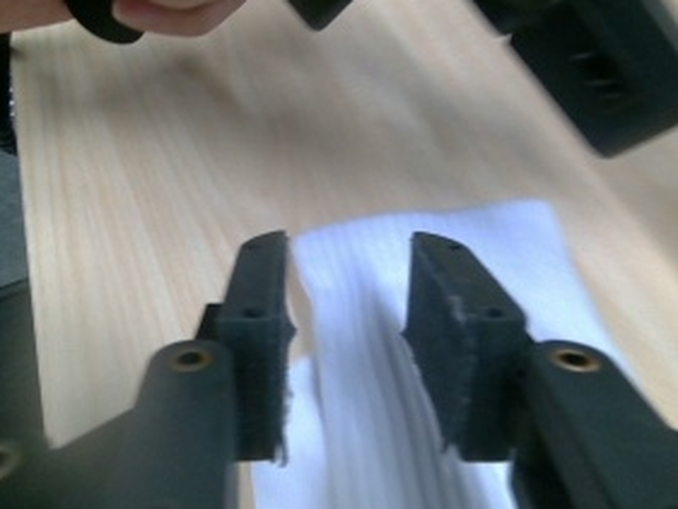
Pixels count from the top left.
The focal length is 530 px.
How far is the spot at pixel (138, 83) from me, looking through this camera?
0.185 meters
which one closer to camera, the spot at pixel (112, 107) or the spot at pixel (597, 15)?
the spot at pixel (597, 15)
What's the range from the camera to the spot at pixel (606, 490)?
0.051 meters
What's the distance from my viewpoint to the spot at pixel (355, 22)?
0.199 meters
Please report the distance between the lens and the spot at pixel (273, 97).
0.181 meters
